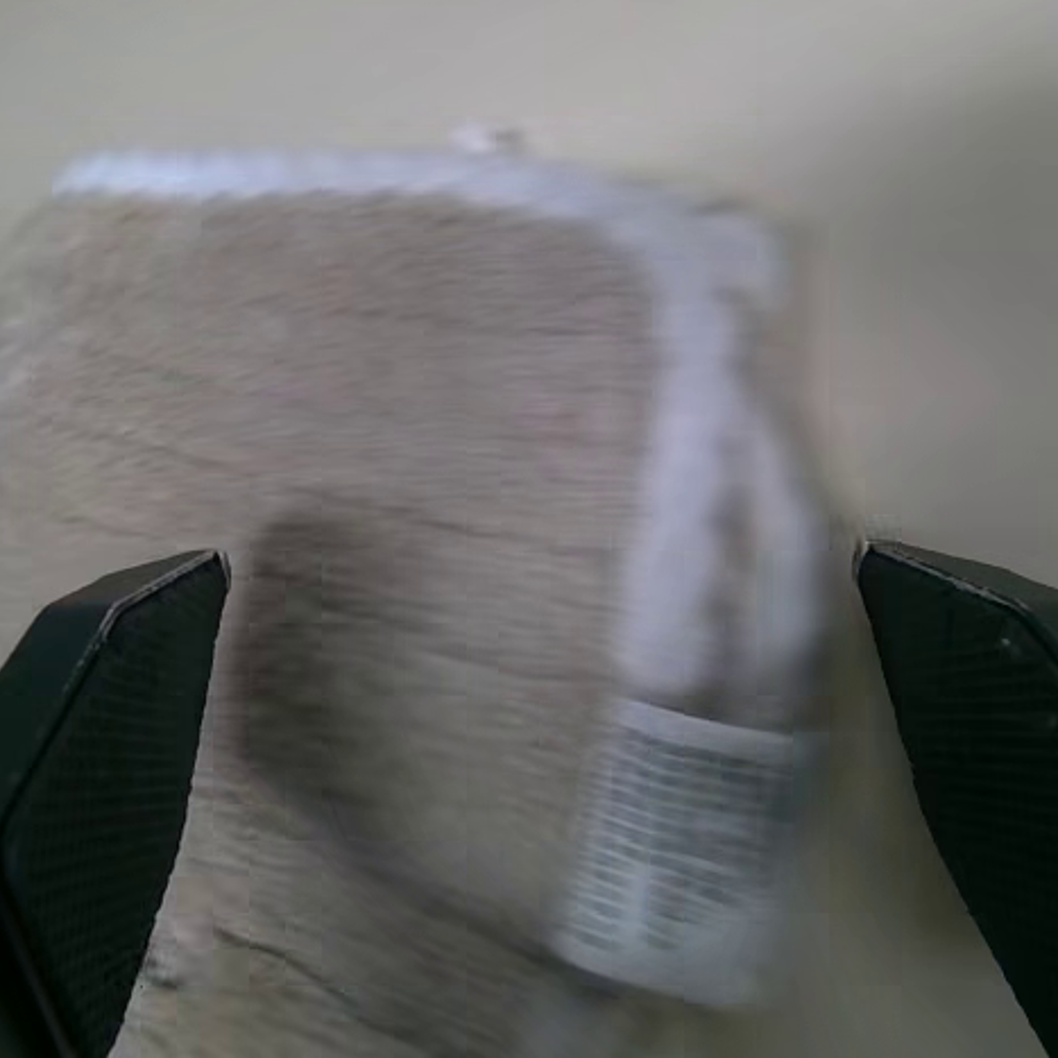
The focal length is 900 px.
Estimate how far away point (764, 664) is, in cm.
9.2
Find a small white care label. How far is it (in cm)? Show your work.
Position in the image: (676, 889)
Edge pixels: (654, 991), (714, 723)
Size in the image = √((714 − 654)² + (991 − 723)²) = 275 px
Actual size ≈ 2.6 cm
Distance from the camera = focal length × actual size / size in the image = 900 × 2.6 / 275 = 8.5 cm
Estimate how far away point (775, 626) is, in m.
0.093
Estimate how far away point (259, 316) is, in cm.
13.2
